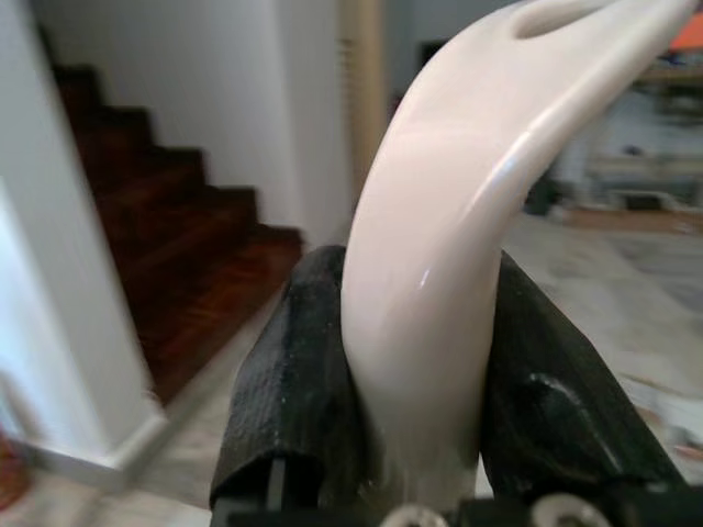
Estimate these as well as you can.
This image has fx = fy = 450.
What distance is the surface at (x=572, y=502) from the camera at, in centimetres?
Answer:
7.7 cm
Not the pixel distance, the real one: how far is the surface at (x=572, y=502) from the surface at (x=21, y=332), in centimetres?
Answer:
100.8 cm
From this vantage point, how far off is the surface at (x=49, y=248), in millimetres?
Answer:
792 mm
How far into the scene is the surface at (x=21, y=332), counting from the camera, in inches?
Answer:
32.8 in
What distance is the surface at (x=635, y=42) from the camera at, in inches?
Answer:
3.0 in
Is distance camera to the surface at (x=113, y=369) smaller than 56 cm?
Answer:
No
